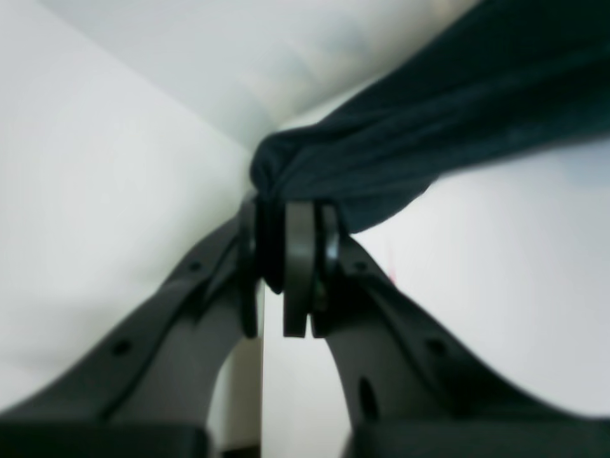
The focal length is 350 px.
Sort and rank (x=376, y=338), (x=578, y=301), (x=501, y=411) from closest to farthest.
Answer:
(x=501, y=411), (x=376, y=338), (x=578, y=301)

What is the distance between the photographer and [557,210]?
0.413m

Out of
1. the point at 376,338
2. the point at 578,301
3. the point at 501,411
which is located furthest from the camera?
the point at 578,301

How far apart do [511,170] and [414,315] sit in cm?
48.0

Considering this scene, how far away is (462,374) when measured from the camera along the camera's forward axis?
5.7cm

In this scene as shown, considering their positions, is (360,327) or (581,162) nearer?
(360,327)

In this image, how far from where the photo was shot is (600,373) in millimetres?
331

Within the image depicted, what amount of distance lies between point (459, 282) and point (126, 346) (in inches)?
17.89

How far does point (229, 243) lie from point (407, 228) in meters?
0.476

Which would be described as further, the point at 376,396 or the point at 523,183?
the point at 523,183

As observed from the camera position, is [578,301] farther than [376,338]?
Yes

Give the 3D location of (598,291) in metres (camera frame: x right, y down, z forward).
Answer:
(0.291, 0.062, 0.358)

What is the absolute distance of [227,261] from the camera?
87 mm

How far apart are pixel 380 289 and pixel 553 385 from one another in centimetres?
38.1

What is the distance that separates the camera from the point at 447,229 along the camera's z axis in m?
0.494

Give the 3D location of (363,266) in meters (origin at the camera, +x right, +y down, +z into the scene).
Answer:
(0.014, 0.009, 0.087)

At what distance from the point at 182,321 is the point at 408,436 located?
0.149ft

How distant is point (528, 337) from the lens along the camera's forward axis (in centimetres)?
38.0

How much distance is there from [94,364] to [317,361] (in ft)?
1.684

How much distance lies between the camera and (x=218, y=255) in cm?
8.7

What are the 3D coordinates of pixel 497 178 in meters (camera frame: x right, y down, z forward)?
(0.256, -0.067, 0.478)

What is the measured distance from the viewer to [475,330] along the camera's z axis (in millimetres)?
414

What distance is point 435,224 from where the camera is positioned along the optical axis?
0.508m
